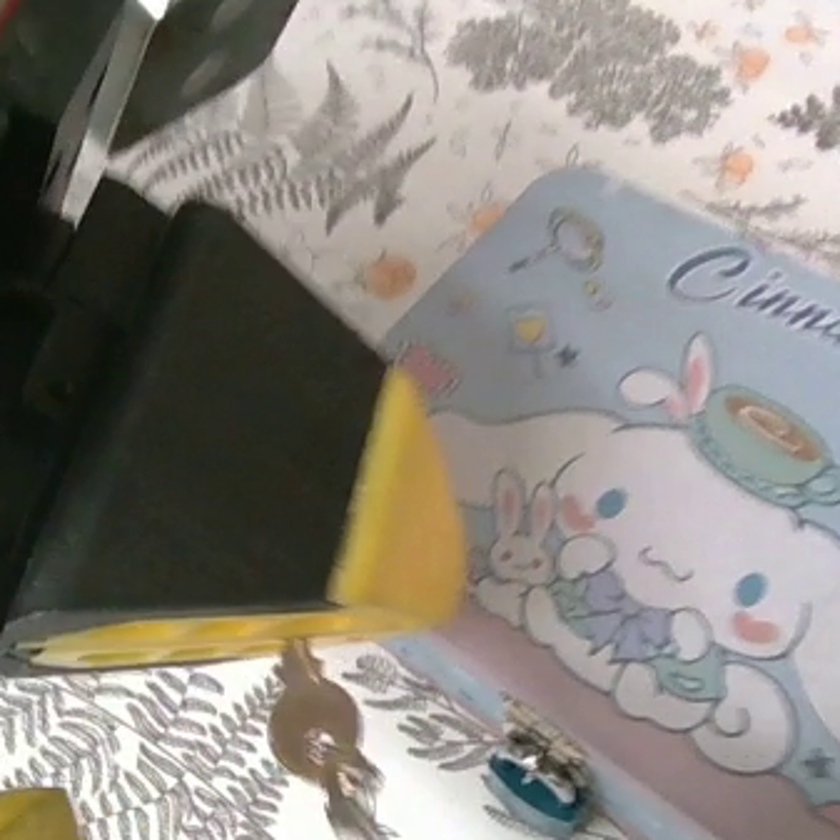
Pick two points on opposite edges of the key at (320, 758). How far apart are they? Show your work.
Physical size ≈ 2.0 cm
Edges: (288, 769), (359, 746)
Size in pixels = √((359 - 288)² + (769 - 746)²) = 75 px
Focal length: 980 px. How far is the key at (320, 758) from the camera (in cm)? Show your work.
Depth = focal length · physical size / size in pixels = 980 · 2.0 / 75 = 26.1 cm
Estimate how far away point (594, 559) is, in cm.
20.9
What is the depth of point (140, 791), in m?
0.266
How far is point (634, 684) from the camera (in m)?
0.195
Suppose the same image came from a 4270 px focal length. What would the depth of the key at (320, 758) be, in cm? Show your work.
Depth = focal length · physical size / size in pixels = 4270 · 2.0 / 75 = 113.9 cm
